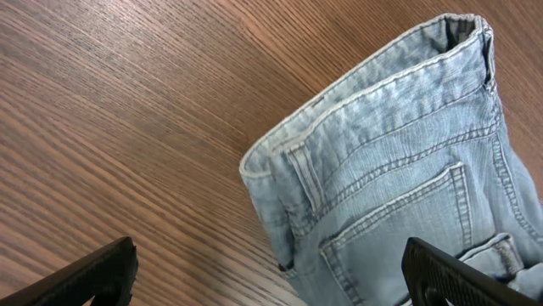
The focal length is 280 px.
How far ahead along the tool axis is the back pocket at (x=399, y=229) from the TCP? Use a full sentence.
The axial distance from the jaws to the back pocket at (x=399, y=229) is 10.6 cm.
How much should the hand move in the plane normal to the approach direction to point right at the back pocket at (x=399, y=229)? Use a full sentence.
Aligning the claw with the back pocket at (x=399, y=229) in the gripper's own frame takes 10.6 cm to the right and 8.5 cm down.
